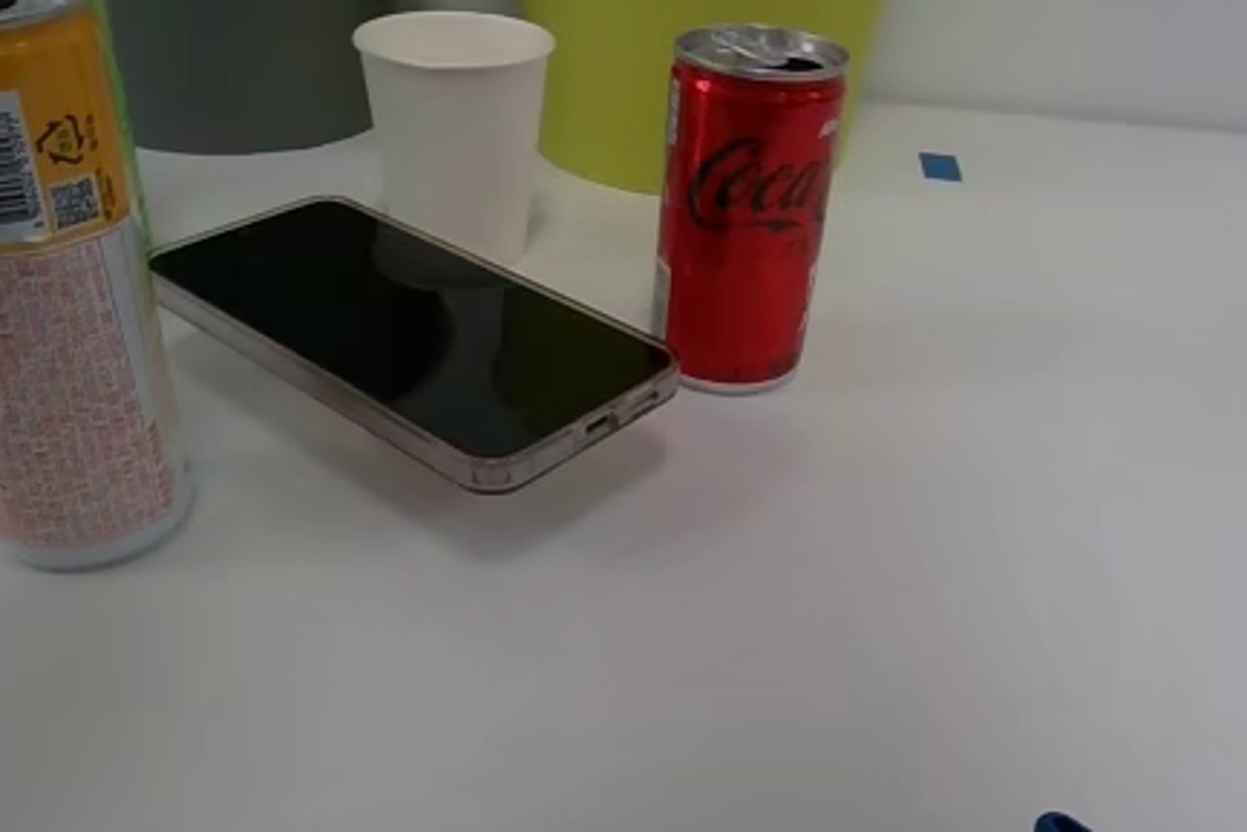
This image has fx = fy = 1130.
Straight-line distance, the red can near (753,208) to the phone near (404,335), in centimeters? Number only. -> 10.9
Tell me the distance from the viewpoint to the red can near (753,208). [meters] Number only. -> 0.333
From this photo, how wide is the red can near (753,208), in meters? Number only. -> 0.049
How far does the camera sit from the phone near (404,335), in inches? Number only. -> 12.5
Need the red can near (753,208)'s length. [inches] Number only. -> 4.4
